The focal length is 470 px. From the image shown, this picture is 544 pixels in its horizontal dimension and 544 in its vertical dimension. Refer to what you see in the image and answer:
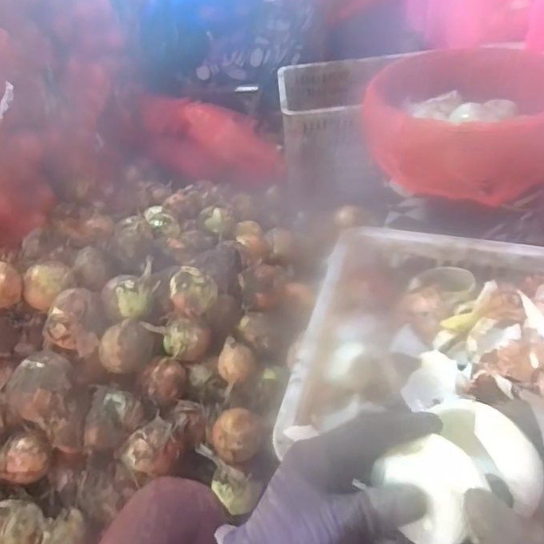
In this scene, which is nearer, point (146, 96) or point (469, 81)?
point (469, 81)

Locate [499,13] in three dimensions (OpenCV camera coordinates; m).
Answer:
(0.735, -0.833, 1.504)

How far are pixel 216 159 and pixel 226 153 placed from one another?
0.039 meters

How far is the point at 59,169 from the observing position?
1295 mm

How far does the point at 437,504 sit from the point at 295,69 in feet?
4.651

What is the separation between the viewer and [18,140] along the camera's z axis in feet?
3.561

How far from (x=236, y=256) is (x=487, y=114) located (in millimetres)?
501

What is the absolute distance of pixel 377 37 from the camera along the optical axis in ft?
6.202

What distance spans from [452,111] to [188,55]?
3.332 ft

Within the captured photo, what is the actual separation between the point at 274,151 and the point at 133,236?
0.745 metres

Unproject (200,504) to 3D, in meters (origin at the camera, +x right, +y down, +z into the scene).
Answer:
(-0.062, 0.201, 0.409)

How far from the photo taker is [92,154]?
1.438m

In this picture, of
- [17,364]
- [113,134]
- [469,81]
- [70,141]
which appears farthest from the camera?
[113,134]

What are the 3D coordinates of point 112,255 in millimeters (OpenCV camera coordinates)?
(-292, -31, 855)

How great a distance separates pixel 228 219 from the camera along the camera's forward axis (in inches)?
43.51

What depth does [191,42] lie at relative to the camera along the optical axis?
151.5 cm

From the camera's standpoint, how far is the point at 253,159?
148.1cm

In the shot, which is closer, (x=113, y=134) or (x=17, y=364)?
(x=17, y=364)

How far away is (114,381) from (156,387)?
9.6 centimetres

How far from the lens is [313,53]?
1869 mm

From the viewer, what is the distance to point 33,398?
0.677m

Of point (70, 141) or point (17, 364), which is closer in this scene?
point (17, 364)

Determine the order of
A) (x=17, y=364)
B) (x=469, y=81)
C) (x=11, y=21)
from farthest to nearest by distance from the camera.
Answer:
(x=11, y=21), (x=469, y=81), (x=17, y=364)
